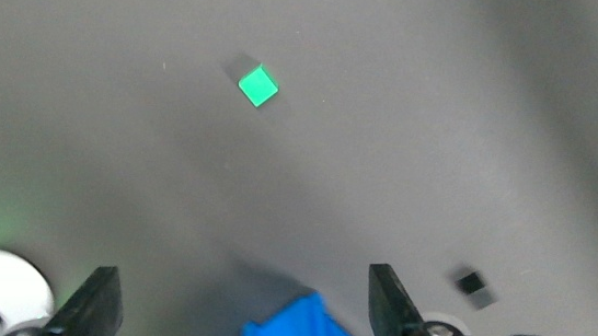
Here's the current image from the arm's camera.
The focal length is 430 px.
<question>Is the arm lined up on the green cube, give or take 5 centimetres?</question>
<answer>no</answer>
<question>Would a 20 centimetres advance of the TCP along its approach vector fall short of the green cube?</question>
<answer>yes</answer>
